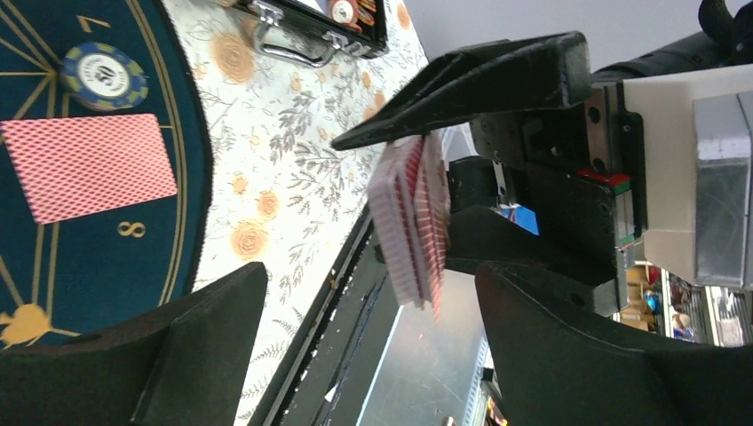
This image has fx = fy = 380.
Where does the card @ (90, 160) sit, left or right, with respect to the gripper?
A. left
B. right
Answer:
A
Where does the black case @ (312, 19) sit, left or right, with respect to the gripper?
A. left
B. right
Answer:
A
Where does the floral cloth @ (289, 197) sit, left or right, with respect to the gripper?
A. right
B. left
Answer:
B
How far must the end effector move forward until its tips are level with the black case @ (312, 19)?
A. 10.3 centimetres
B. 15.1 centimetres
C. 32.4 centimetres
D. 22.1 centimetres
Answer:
C
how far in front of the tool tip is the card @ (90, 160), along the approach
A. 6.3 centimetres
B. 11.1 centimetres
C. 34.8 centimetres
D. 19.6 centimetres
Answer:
B
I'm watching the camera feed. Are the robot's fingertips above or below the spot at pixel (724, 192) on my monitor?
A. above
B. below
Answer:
B
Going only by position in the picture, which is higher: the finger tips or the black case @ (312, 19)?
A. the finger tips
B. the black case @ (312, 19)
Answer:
B
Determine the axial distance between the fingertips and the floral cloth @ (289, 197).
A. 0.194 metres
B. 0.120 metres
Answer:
A
